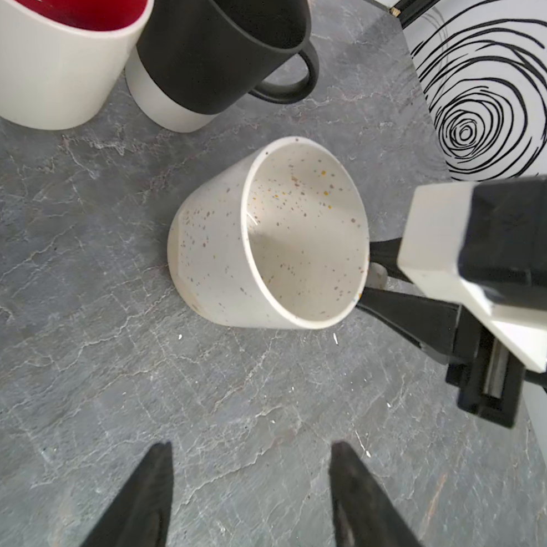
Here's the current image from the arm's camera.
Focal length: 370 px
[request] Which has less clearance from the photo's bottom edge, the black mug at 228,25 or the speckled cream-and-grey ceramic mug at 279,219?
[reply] the speckled cream-and-grey ceramic mug
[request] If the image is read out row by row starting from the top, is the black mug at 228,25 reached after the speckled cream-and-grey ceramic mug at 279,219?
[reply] no
